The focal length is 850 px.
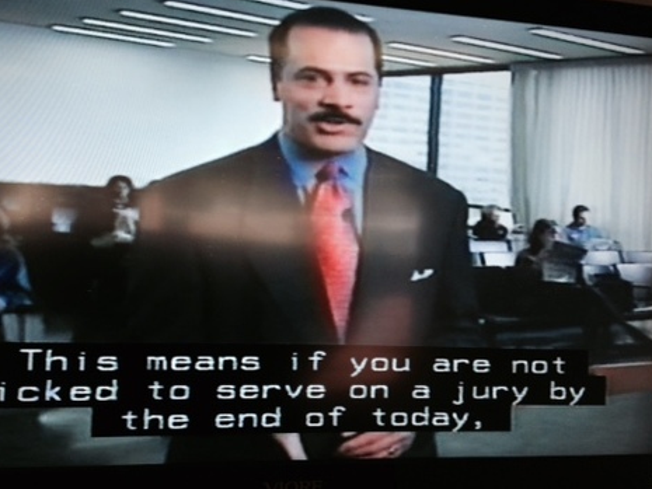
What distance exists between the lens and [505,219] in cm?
153

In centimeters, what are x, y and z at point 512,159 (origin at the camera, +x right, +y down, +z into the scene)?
(34, -16, 155)

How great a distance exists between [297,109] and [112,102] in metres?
0.31

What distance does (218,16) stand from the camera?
1.42 meters

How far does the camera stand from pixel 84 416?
1.31m

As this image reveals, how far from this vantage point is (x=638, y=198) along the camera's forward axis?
1630 mm

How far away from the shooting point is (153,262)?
4.42ft

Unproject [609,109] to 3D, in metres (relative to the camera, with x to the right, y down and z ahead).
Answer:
(0.54, -0.26, 1.62)

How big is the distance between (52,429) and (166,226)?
36 cm

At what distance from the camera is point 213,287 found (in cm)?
138

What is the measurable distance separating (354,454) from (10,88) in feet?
2.66

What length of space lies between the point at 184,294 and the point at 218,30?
45 centimetres

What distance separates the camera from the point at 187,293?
4.48ft

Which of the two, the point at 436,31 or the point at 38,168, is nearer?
the point at 38,168

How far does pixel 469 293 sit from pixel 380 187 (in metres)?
0.25

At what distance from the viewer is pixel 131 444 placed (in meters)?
1.33

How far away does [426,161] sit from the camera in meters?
1.49

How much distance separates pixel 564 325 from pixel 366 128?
51 cm

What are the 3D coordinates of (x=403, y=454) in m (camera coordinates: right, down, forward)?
(0.13, 0.36, 1.46)

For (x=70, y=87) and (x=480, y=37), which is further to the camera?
(x=480, y=37)
